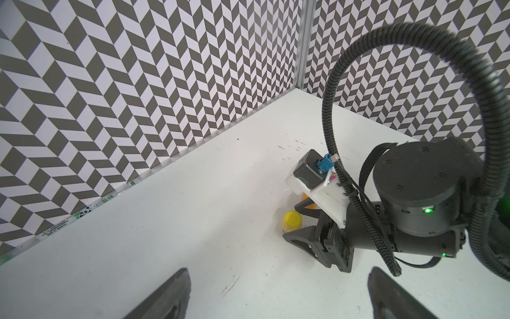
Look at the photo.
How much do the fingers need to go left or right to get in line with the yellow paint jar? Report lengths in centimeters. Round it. Right 4 cm
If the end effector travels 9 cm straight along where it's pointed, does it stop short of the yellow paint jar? Yes
